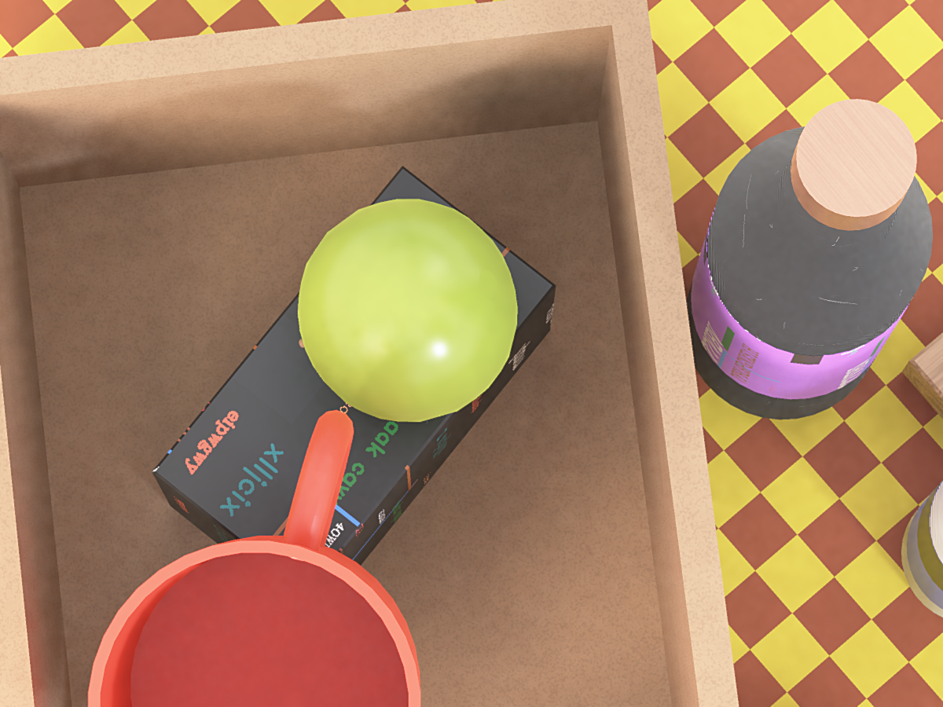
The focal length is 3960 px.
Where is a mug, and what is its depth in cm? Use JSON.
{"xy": [265, 617], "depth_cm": 111.6}
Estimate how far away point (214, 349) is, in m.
1.208
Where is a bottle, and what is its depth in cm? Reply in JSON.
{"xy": [809, 261], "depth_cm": 103.9}
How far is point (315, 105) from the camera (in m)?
1.158
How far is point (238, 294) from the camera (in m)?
1.211
